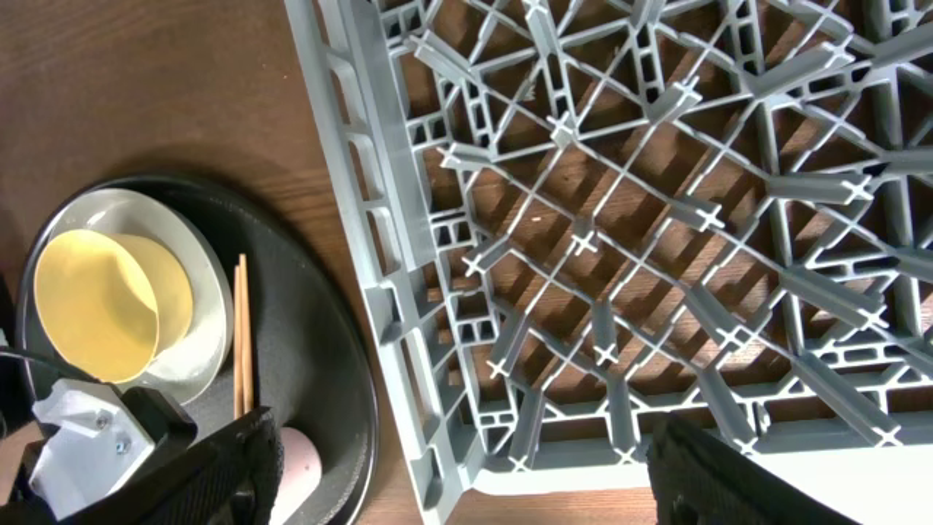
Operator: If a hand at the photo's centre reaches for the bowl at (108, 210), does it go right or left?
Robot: Left
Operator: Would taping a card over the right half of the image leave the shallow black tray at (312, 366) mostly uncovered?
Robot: Yes
